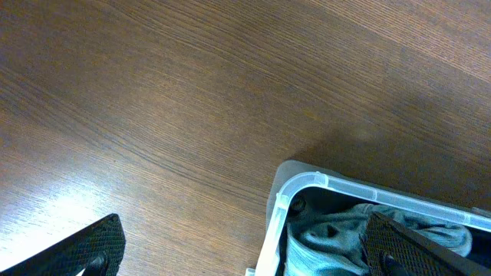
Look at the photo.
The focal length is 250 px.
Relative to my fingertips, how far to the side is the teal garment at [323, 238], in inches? Looks like 2.7 inches right.
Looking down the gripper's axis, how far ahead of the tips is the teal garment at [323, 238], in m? Around 0.088 meters to go.
